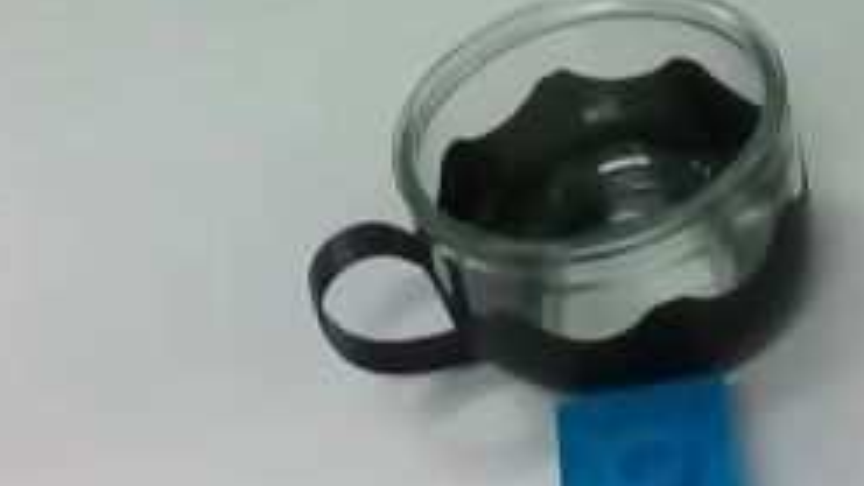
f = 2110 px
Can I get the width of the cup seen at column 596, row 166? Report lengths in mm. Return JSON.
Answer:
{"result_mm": 88}
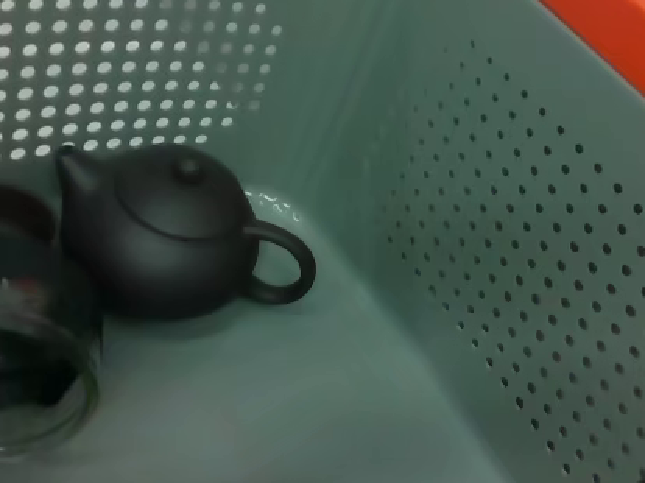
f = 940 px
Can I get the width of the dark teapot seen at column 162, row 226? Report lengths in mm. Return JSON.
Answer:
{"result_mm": 89}
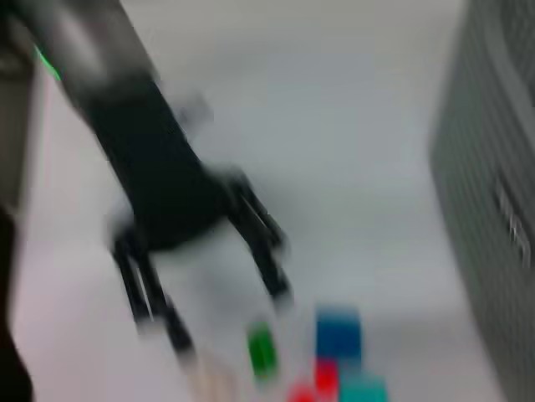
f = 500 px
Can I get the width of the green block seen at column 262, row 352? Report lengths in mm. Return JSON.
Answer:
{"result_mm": 16}
